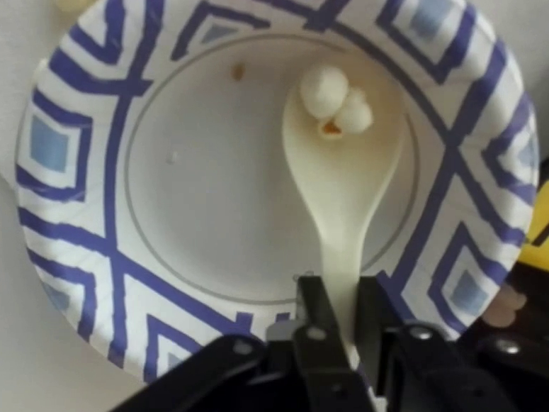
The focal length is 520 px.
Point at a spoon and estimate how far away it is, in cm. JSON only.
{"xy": [342, 169], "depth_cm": 16.5}
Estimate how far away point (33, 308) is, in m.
0.211
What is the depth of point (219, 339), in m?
0.124
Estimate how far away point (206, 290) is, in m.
0.193
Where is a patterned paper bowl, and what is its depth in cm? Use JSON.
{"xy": [169, 229], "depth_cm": 18.5}
